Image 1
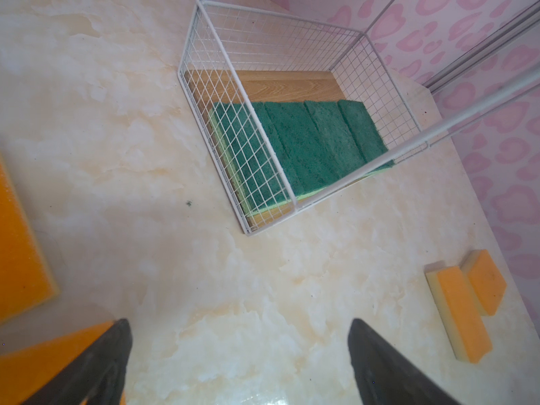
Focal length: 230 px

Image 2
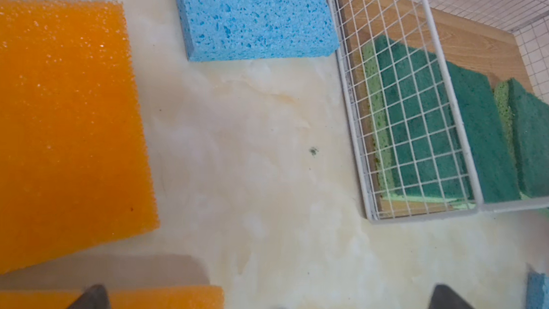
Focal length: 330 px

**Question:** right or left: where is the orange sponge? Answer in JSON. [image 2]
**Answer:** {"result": "left"}

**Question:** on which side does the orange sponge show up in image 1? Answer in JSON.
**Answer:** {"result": "right"}

